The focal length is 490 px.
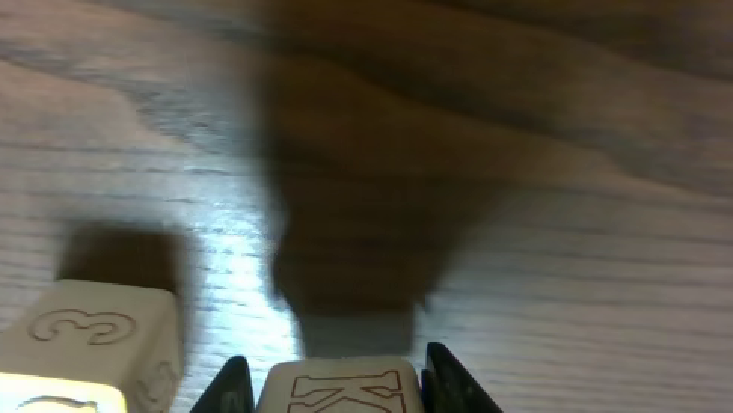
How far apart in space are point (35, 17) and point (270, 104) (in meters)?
0.05

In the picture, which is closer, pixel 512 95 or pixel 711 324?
pixel 512 95

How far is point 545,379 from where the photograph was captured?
0.12m

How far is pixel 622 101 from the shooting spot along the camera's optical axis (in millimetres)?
94

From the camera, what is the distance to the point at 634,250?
10.6 centimetres

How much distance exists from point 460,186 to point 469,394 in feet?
0.14

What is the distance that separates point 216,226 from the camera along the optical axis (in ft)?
0.34

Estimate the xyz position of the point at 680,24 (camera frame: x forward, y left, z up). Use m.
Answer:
(0.090, -0.054, 0.031)

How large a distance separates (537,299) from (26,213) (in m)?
0.11

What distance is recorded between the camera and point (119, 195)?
9.9cm

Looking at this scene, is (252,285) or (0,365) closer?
(0,365)

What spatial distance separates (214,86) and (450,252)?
0.192 feet

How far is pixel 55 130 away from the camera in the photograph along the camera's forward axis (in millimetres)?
93

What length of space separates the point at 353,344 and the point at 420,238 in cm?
3.1

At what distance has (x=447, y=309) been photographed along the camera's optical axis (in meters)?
0.11

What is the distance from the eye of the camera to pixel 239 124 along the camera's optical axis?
94 mm

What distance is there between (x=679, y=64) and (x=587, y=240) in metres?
0.04

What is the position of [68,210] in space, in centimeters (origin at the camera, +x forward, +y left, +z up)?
(10.0, 6.4, -0.1)

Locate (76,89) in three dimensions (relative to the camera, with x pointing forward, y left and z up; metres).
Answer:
(0.091, 0.056, 0.023)

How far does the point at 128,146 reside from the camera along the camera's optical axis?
3.75 inches
